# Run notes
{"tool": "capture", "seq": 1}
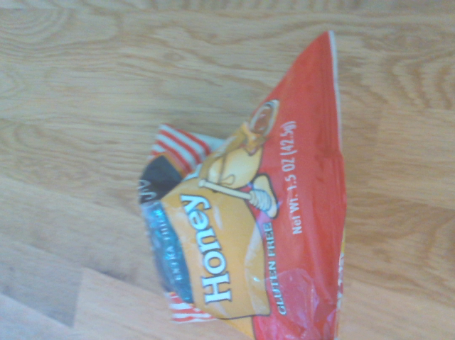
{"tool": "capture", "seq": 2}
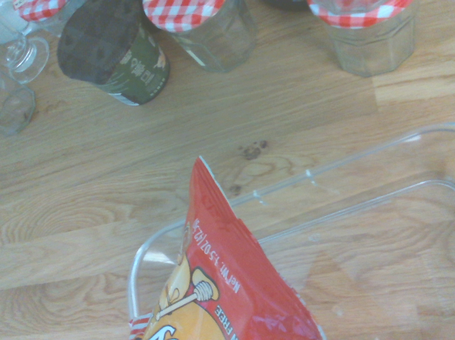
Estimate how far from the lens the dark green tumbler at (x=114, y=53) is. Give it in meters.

approximately 0.399 meters

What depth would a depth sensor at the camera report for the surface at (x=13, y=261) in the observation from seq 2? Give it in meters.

approximately 0.479 meters

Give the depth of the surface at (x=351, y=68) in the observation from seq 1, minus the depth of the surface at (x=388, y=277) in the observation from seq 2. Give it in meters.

-0.083 meters

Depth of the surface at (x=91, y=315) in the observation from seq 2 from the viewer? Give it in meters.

approximately 0.420 meters

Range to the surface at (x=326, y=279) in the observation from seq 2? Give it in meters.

approximately 0.344 meters

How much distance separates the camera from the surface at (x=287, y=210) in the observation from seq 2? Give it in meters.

approximately 0.373 meters

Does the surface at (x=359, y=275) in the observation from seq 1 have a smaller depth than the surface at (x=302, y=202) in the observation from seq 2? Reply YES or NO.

YES

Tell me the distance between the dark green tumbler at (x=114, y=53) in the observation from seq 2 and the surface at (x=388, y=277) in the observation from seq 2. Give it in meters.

approximately 0.303 meters

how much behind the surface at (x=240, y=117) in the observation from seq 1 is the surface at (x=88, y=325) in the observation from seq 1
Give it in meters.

approximately 0.050 meters

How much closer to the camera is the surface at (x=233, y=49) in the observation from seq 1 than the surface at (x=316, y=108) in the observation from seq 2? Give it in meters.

0.111 meters

